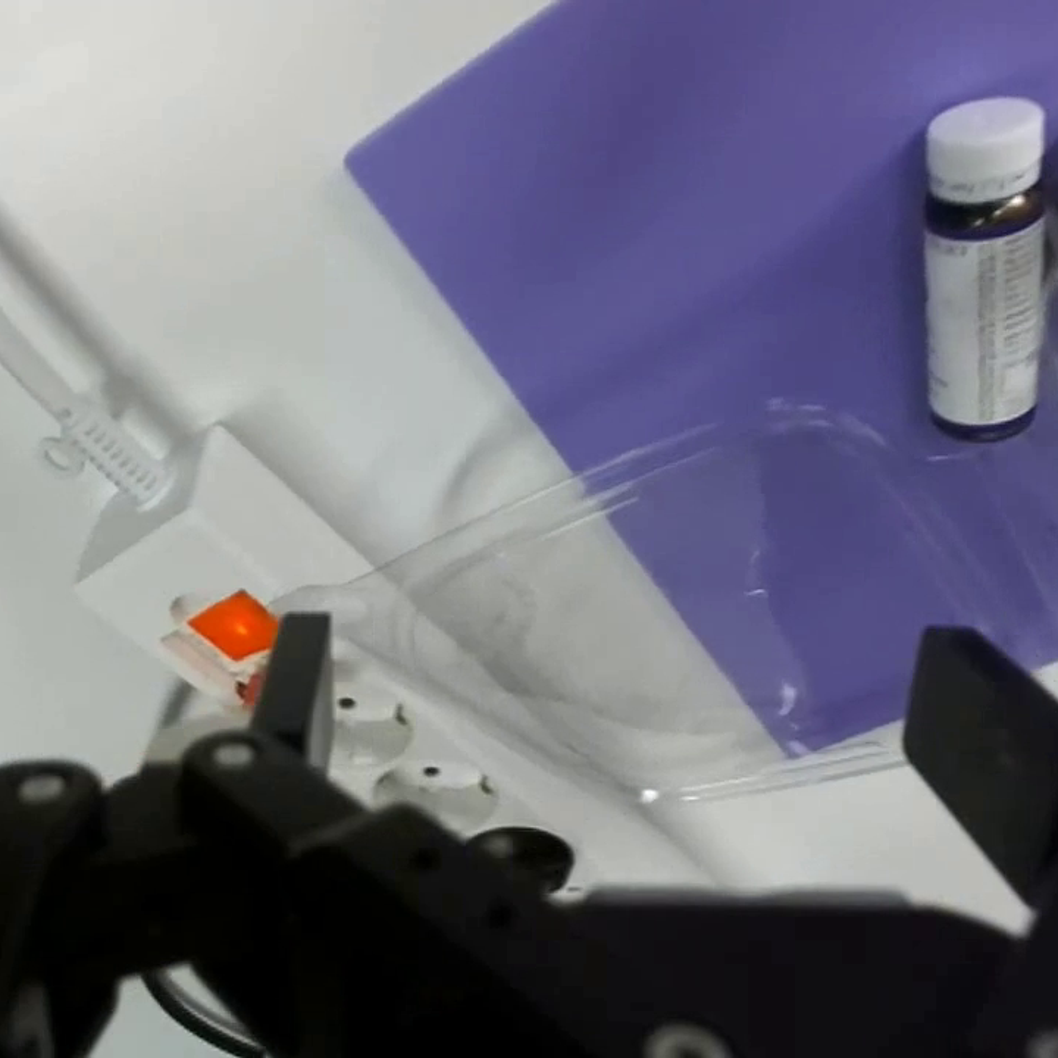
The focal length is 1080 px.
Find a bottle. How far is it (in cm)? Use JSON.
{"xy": [983, 281], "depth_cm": 25.0}
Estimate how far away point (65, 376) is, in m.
0.292
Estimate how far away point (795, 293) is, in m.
0.271
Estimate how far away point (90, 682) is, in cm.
36.8
